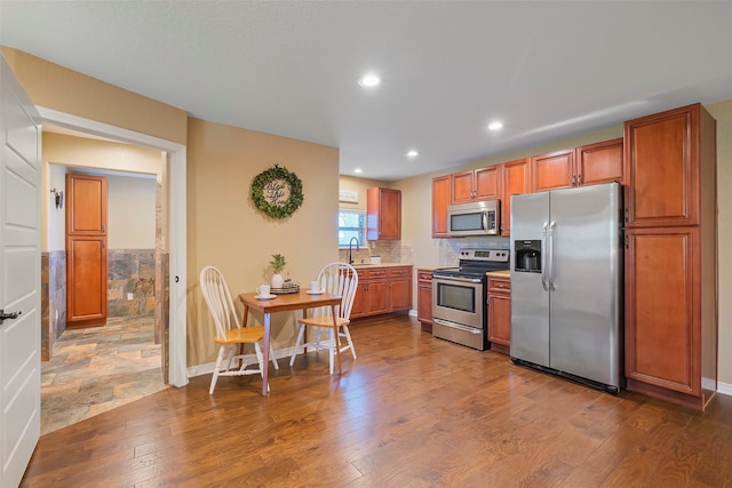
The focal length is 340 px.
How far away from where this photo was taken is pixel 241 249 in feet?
11.7

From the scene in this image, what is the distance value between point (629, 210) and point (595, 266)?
1.88ft

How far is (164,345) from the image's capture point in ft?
10.3

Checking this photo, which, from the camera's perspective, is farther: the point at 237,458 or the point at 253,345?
the point at 253,345

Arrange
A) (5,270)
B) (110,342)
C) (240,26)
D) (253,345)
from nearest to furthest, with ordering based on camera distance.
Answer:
(5,270) → (240,26) → (253,345) → (110,342)

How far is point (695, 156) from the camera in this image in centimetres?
264

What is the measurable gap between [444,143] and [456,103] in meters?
1.18

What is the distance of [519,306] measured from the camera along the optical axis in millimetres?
3566

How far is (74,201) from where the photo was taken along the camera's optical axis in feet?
16.2

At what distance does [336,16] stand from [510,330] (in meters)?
3.39

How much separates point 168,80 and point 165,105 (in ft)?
1.56

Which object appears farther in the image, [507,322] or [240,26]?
[507,322]

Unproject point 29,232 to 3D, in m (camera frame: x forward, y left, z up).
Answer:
(1.94, 1.92, 0.07)

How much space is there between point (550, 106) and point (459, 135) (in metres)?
1.00

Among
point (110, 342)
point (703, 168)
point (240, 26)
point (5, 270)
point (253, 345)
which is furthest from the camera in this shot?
point (110, 342)

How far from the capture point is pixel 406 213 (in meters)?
6.17

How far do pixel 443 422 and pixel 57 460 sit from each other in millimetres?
2392

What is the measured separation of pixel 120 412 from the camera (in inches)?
101

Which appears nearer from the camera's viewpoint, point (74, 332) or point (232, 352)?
point (232, 352)

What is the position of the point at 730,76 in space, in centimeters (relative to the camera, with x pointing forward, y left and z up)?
(244, -262, 121)

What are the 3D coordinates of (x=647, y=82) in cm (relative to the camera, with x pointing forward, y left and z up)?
(250, -208, 119)

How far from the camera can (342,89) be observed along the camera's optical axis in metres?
2.65

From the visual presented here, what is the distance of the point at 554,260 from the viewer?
327 cm
